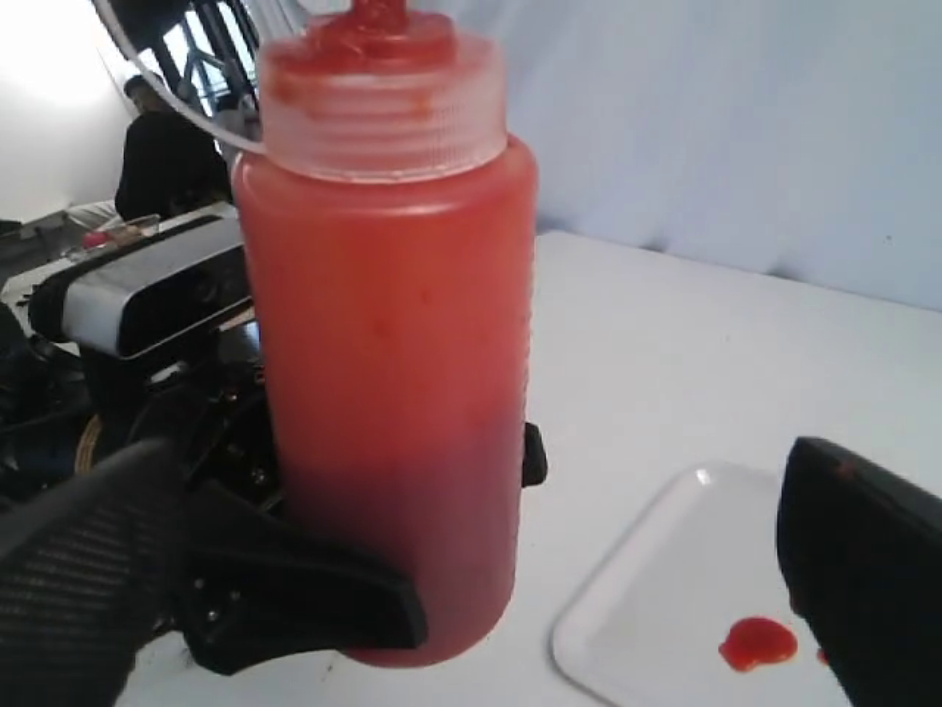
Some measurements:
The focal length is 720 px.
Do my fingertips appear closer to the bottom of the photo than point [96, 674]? no
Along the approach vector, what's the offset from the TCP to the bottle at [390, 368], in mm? 41 millimetres
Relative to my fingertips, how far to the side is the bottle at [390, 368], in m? 0.018 metres left
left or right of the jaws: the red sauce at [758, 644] right
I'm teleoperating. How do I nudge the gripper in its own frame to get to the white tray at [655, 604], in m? 0.112 metres right, 0.237 metres down, 0.250 metres forward
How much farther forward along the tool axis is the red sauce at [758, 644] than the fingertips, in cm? 20.8 centimetres
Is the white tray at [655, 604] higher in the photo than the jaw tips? no
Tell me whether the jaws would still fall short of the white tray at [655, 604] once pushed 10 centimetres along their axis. yes
